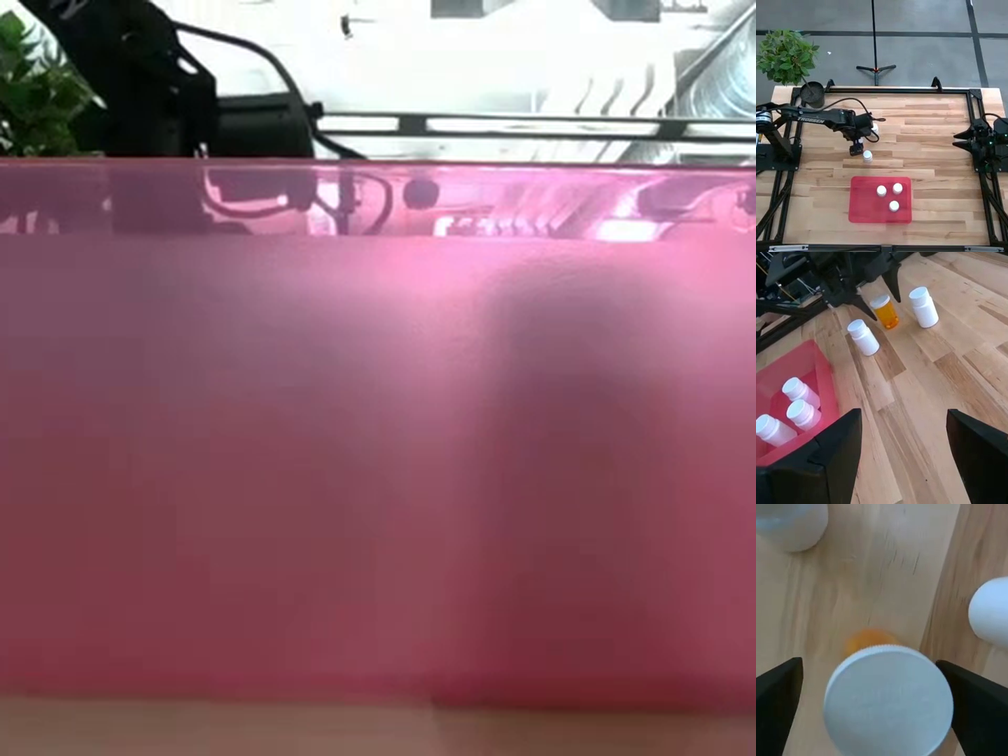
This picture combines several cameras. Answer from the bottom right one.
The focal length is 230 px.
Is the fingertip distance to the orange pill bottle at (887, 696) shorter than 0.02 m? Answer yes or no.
No.
